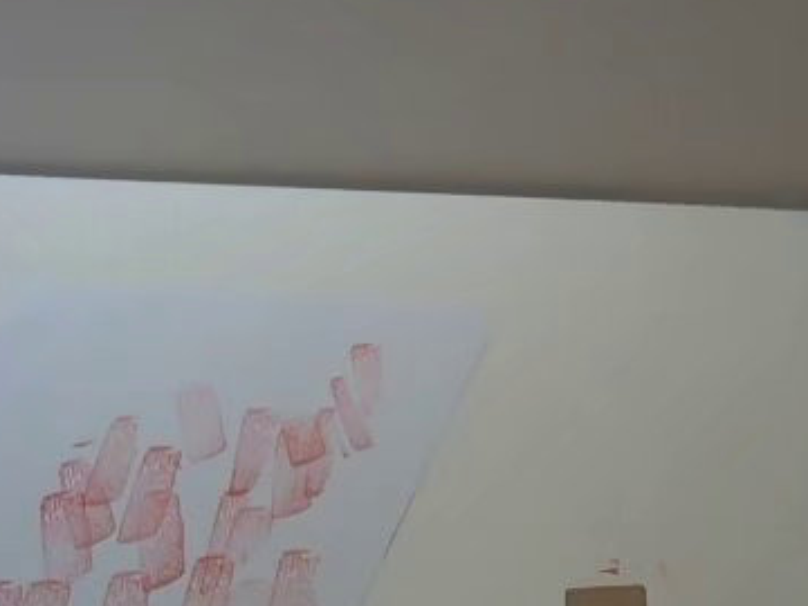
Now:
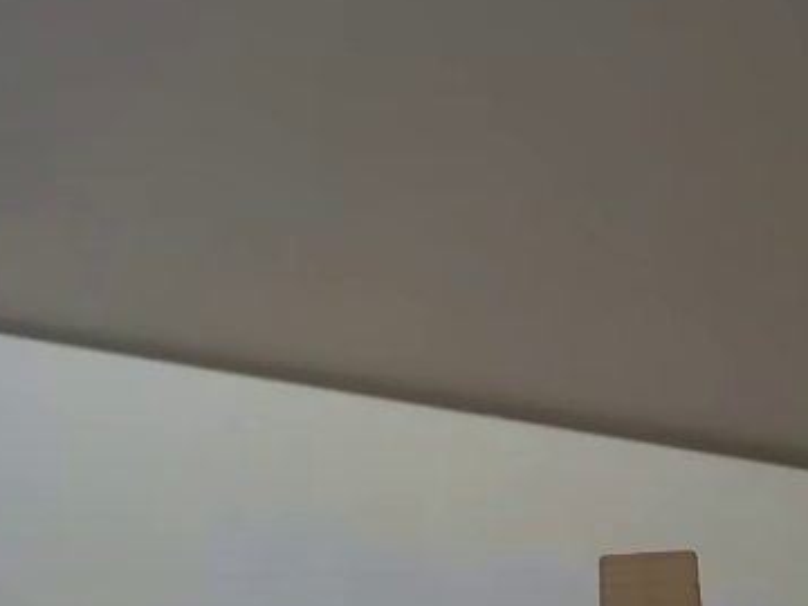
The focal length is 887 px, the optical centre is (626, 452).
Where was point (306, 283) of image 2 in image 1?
[93, 118]
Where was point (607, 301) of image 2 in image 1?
[323, 92]
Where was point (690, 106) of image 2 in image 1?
out of view
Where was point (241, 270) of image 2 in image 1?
[41, 113]
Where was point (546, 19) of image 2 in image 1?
out of view
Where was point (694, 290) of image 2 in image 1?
[384, 68]
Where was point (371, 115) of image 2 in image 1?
out of view
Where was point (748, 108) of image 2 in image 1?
out of view
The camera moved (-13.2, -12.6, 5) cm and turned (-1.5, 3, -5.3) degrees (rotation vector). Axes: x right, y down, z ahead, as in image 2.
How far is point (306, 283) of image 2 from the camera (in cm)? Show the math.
In image 1: (93, 118)
Lens distortion: small
Corrected for the turn = (93, 118) rotated by (1.5, -3, 5.3) degrees = (57, 27)
Shift in y = 27 - 283 = -256 px
Pixels from centre = 27 - 452 = -425 px
Depth = (focal length × move down - pixels from centre × move ahead) / shift = (887 × (-12.6) - (-425) × 5) / (-256) = (-11176.2 - (-2125)) / (-256) = -9051.2 / (-256) = 35.4 cm
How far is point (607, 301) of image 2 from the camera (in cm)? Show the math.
In image 1: (323, 92)
Lens distortion: small
Corrected for the turn = (323, 92) rotated by (1.5, -3, 5.3) degrees = (303, 28)
Shift in x = 303 - 607 = -304 px
Pixels from centre = 303 - 626 = -323 px
Depth = (focal length × move right - pixels from centre × move ahead) / shift = (887 × (-13.2) - (-323) × 5) / (-304) = (-11708.4 - (-1615)) / (-304) = -10093.4 / (-304) = 33.2 cm
